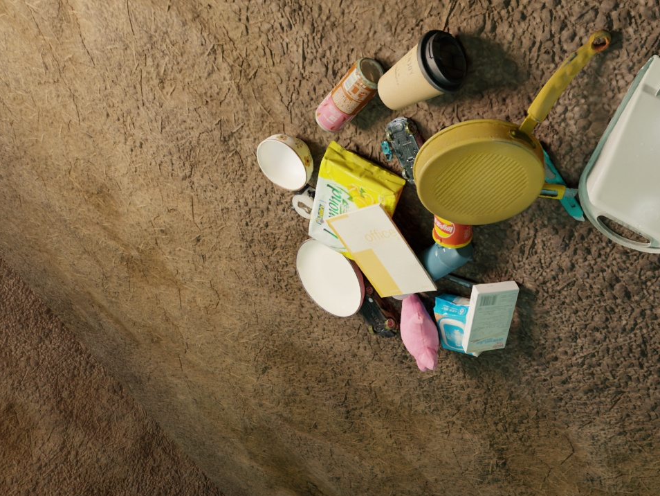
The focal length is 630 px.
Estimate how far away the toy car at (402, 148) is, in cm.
107.9
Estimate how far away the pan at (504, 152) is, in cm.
91.0
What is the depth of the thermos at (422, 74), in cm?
94.4
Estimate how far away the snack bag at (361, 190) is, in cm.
121.1
